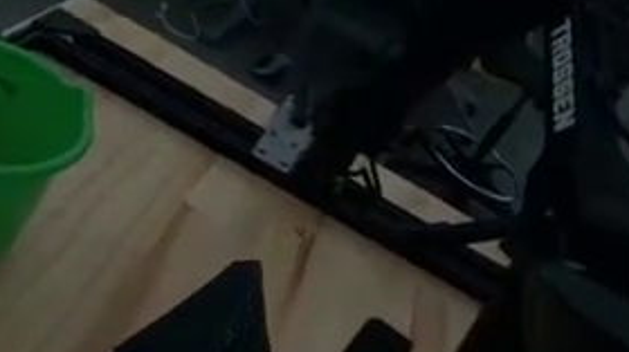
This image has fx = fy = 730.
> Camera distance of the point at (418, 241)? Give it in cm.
89.4 cm
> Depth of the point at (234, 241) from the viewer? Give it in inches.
30.1 in
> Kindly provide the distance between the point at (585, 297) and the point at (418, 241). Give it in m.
0.813 m
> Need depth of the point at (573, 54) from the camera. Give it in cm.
51.2 cm
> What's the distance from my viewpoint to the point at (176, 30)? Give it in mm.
3000 mm
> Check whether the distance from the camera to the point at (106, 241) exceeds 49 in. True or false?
false
